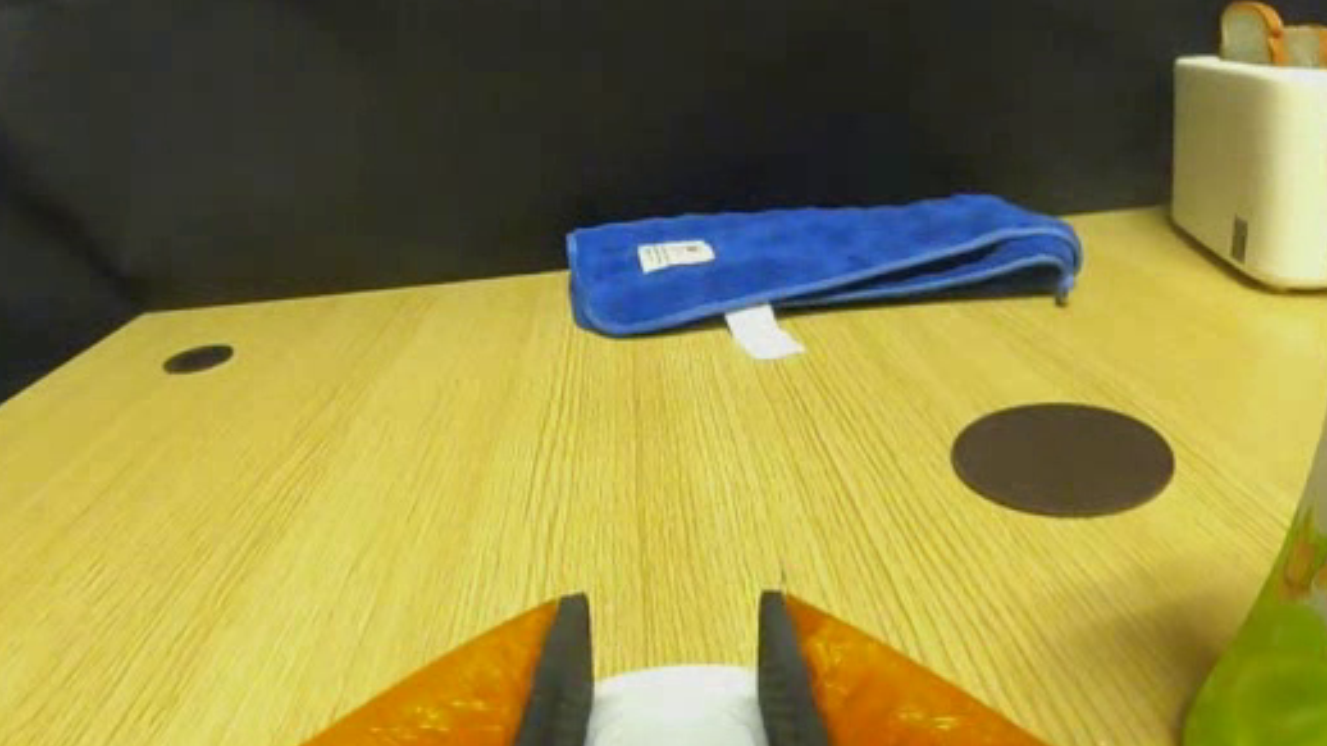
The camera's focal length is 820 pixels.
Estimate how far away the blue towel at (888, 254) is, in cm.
55.6
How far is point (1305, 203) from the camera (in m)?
0.40
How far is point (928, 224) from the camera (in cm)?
54.2
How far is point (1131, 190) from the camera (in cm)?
59.4
